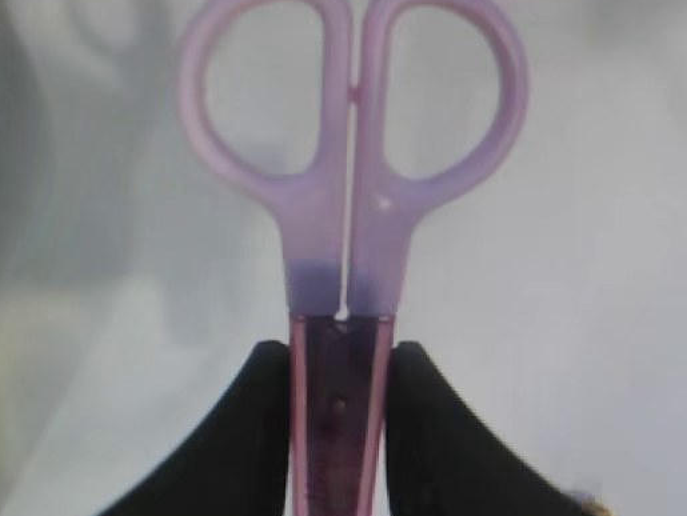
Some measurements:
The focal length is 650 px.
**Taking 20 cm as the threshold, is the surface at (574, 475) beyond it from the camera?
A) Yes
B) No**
A)

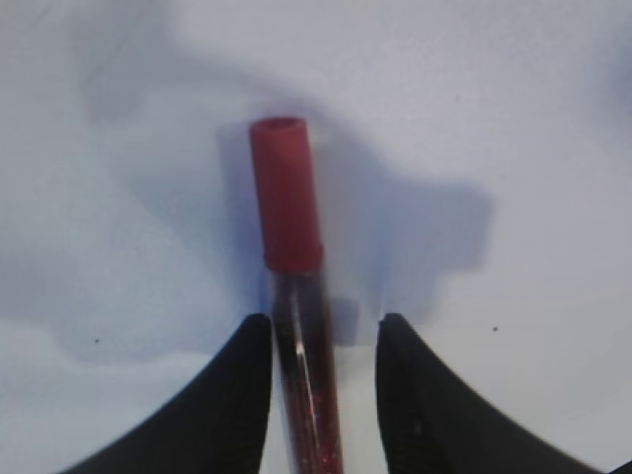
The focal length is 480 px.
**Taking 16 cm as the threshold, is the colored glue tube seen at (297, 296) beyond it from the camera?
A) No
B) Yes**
A)

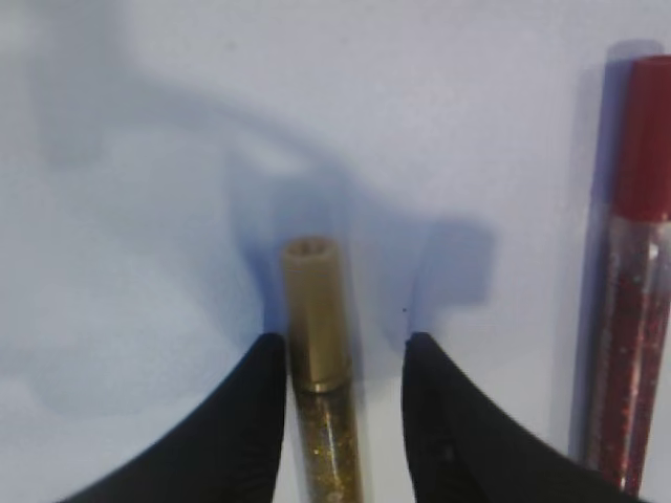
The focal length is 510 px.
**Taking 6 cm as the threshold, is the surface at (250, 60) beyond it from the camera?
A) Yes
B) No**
A)

